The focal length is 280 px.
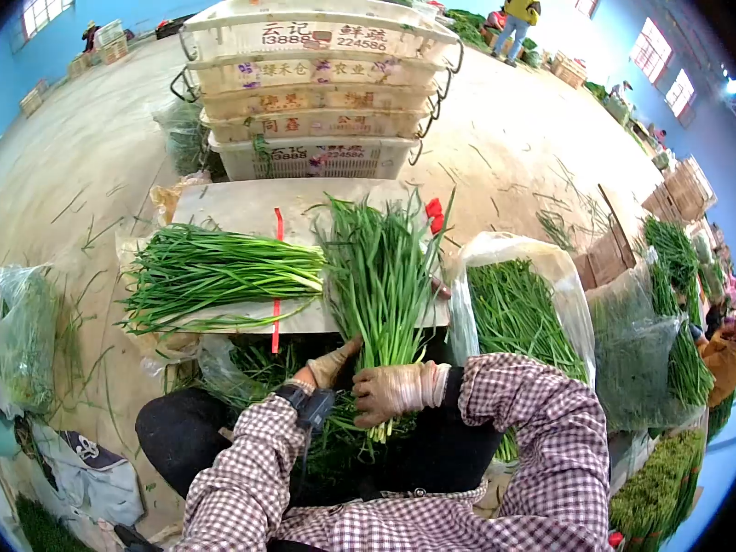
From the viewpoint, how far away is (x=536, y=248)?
662 millimetres

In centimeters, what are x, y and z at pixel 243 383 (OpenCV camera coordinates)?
(-28.7, 25.1, 58.0)

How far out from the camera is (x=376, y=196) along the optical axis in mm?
726

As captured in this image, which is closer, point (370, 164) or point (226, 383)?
point (226, 383)

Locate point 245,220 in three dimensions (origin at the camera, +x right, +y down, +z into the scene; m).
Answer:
(-0.296, -0.135, 0.631)

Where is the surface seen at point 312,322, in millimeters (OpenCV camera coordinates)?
(-110, 93, 551)

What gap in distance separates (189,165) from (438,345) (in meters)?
1.146

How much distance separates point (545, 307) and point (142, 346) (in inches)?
46.87

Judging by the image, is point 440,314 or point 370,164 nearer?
point 440,314

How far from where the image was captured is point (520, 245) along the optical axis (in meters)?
0.669

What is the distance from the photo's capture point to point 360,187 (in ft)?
2.429

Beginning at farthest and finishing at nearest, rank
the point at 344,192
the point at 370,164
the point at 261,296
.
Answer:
the point at 370,164 > the point at 344,192 > the point at 261,296

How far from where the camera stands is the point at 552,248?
64.1 cm

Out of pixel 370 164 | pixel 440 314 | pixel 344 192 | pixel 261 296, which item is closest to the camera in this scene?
pixel 261 296

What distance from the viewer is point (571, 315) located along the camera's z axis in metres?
0.680

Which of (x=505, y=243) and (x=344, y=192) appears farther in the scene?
(x=344, y=192)

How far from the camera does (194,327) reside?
1.676 feet

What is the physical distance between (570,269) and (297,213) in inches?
29.46

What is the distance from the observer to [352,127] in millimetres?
738

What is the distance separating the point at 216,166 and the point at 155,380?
88.8 cm

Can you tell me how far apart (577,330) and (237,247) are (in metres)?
0.926

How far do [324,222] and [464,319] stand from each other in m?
0.394

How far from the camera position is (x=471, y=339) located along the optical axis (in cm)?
58.4
